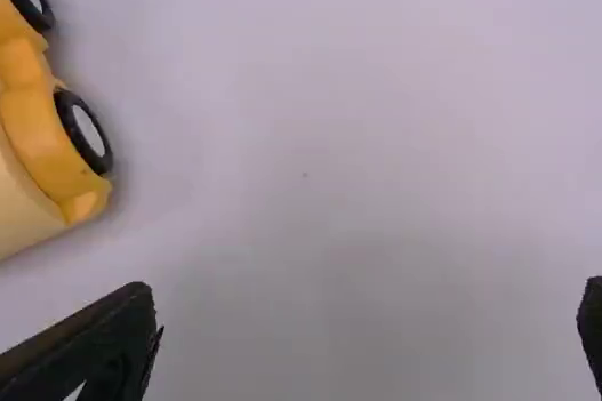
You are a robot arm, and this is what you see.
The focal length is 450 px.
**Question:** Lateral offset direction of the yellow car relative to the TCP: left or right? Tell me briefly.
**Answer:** My answer: left.

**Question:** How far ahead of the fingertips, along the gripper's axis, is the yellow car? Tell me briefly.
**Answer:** Around 1.2 inches forward.

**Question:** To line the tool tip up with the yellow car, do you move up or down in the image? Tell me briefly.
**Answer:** Up, in its own frame.

